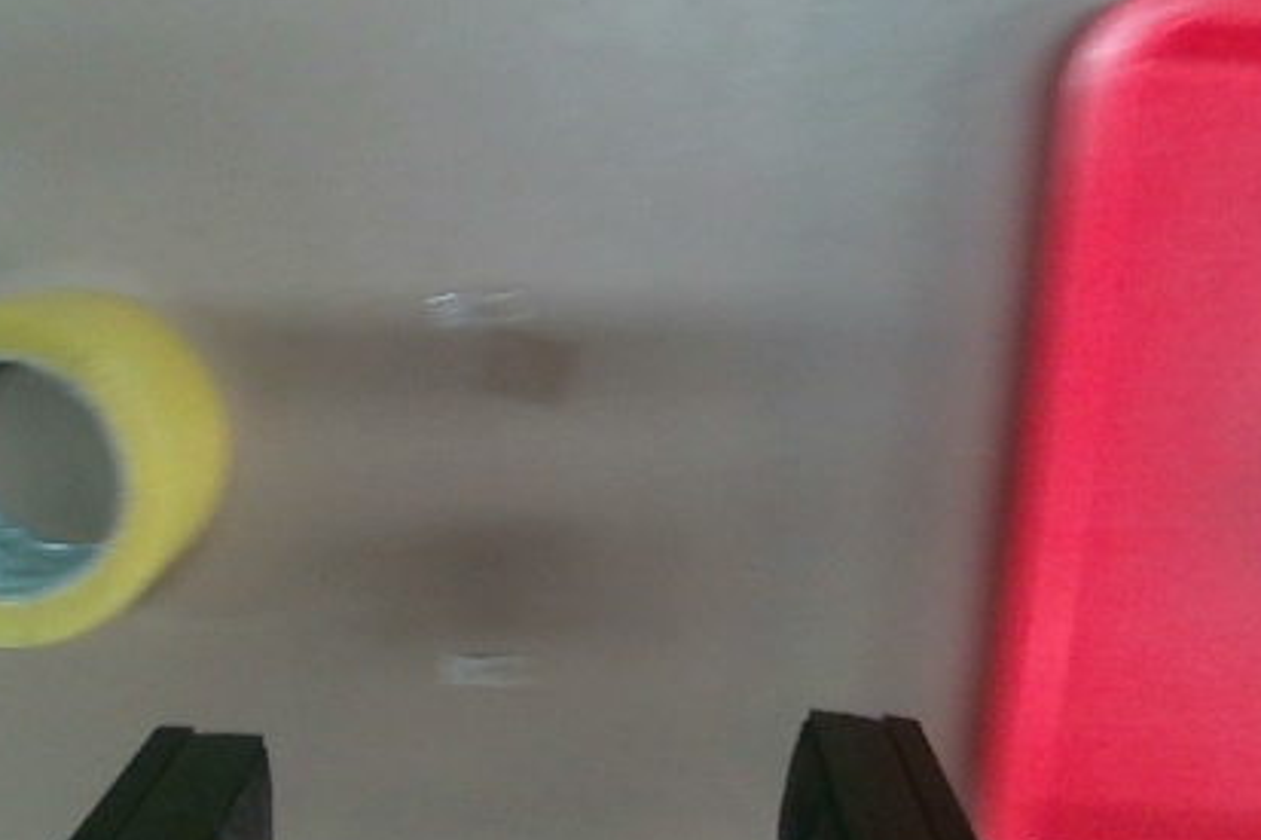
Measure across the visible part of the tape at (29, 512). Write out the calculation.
Physical size: about 10.9 cm
Endpoints: (29, 297), (29, 646)
Size in the image = 646 - 297 = 349 px
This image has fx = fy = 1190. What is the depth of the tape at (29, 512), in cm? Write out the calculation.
Distance from the camera = focal length * physical size / size in the image = 1190 * 10.9 / 349 = 37.2 cm
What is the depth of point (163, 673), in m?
0.423
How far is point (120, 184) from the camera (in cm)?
39.1
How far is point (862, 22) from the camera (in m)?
0.378
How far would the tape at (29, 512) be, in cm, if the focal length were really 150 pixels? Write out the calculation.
Distance from the camera = focal length * physical size / size in the image = 150 * 10.9 / 349 = 4.7 cm
